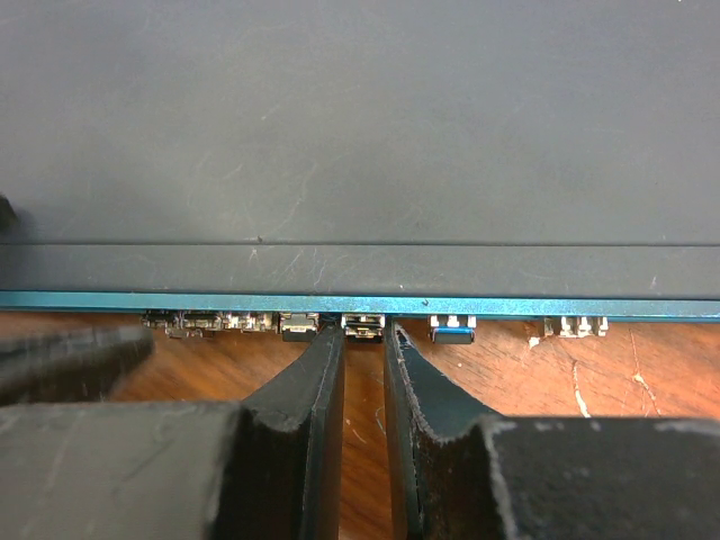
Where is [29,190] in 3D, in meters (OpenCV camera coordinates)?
(-0.114, -0.029, 0.146)

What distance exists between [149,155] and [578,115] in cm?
13.8

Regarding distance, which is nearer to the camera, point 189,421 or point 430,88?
point 189,421

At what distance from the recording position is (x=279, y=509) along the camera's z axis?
2.09 inches

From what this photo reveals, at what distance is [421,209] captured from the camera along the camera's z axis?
0.440 ft

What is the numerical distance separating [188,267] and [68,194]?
0.05 metres

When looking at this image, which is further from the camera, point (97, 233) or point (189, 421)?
point (97, 233)

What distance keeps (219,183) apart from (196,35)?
57mm

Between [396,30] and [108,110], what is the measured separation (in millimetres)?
101

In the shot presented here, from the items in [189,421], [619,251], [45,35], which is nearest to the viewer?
[189,421]

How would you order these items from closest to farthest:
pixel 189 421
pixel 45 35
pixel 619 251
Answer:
pixel 189 421 < pixel 619 251 < pixel 45 35

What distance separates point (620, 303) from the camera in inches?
5.02

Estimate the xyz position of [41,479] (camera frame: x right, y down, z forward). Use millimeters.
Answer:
(-23, 14, 31)

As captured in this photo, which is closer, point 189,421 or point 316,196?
point 189,421

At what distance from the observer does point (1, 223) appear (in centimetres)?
14.3

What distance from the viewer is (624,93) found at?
5.40 inches

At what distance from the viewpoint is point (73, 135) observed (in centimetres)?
14.8

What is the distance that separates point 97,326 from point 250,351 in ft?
0.20

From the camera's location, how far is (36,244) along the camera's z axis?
0.14 m

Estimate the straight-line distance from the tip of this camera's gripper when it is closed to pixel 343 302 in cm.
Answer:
2.2

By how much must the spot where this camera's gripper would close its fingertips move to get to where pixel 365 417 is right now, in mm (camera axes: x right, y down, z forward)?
(0, 35, 16)

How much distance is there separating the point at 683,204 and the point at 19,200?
21.2 cm

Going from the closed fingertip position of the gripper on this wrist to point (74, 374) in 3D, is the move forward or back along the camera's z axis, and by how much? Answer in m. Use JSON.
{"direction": "back", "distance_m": 0.044}

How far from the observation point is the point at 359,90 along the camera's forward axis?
5.63 inches

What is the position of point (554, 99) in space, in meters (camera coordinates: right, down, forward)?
(0.058, -0.056, 0.138)

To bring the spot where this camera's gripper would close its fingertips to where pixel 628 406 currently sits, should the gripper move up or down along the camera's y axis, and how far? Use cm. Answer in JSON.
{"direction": "down", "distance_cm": 2.9}

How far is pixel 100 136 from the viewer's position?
0.15 meters
